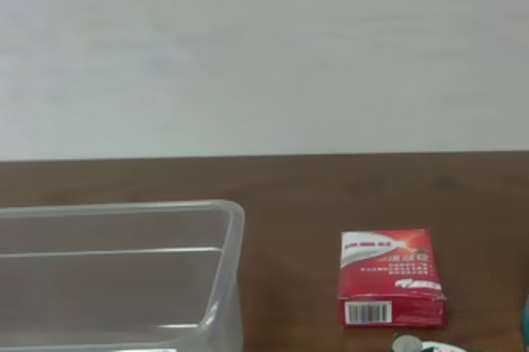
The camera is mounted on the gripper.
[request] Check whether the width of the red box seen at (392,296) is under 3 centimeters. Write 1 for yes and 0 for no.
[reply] 0
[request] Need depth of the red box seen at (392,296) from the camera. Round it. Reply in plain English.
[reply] The camera depth at the red box seen at (392,296) is 33 centimeters.
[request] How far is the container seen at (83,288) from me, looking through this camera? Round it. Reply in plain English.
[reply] The picture puts the container seen at (83,288) at a depth of 35 centimeters.
